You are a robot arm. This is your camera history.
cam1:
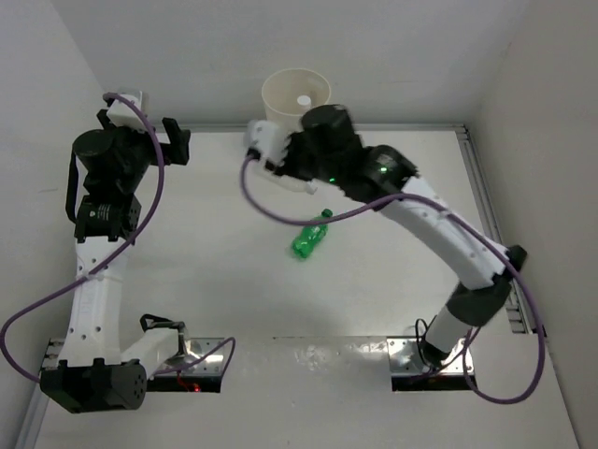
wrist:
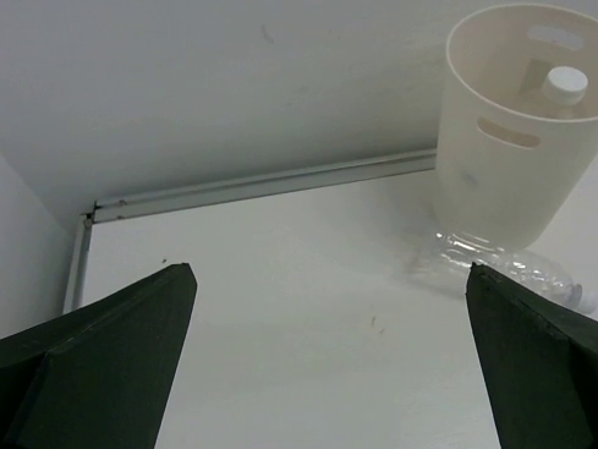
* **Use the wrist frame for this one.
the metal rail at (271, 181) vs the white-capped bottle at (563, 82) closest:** the white-capped bottle
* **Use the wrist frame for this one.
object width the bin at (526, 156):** 0.179 metres
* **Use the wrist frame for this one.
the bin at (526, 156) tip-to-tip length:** 0.277 metres
